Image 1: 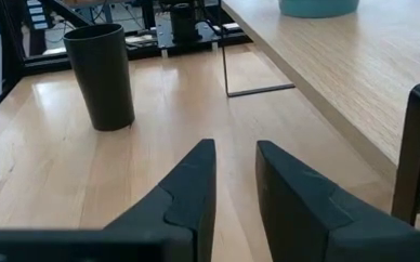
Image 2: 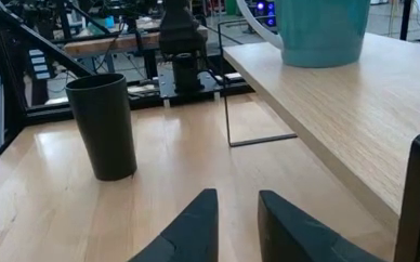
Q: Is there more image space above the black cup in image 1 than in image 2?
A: No.
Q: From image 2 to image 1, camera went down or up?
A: Down.
